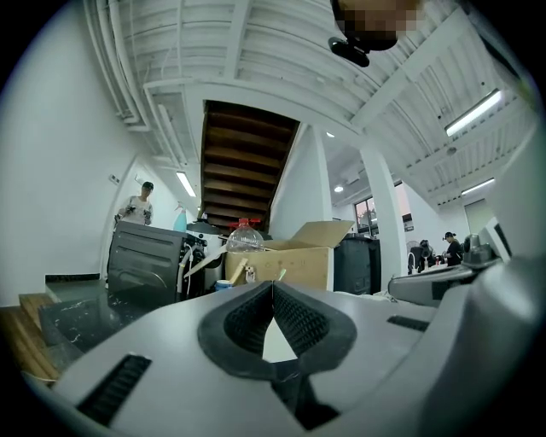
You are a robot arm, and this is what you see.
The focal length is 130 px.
As far as I can tell, the surface at (344,281) is 101 centimeters from the camera.
Between the surface at (208,130) and the surface at (248,169), the one lying at greater depth is the surface at (248,169).
The surface at (208,130) lies at a distance from the surface at (344,281) of about 239 centimeters.
The surface at (167,168) has a depth from the camera of 220 centimeters.
From the camera's viewpoint, the farther of the surface at (194,206) and the surface at (160,218) is the surface at (194,206).
The surface at (273,166) sits 190 centimeters from the camera.
